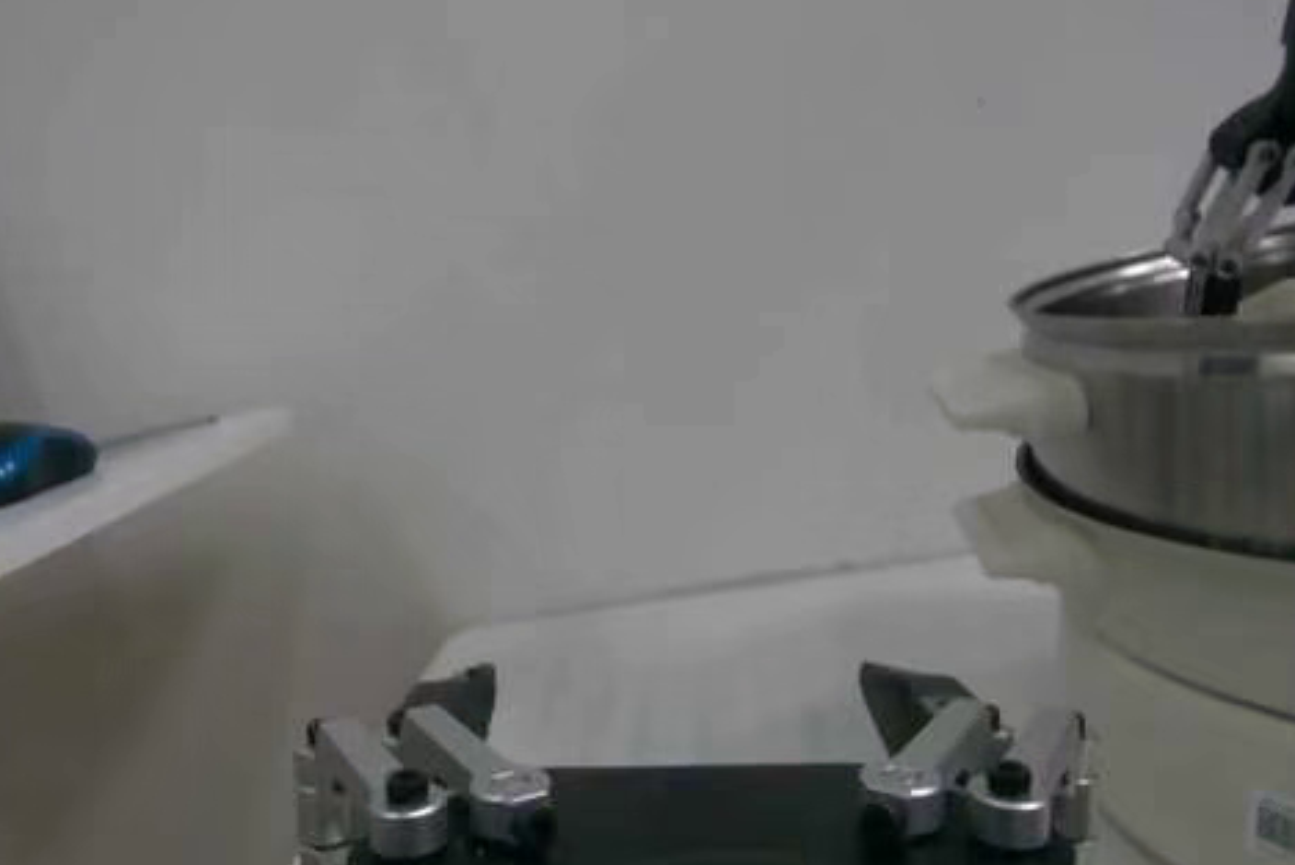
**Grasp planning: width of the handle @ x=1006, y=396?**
The handle @ x=1006, y=396 is roughly 5.6 centimetres across.

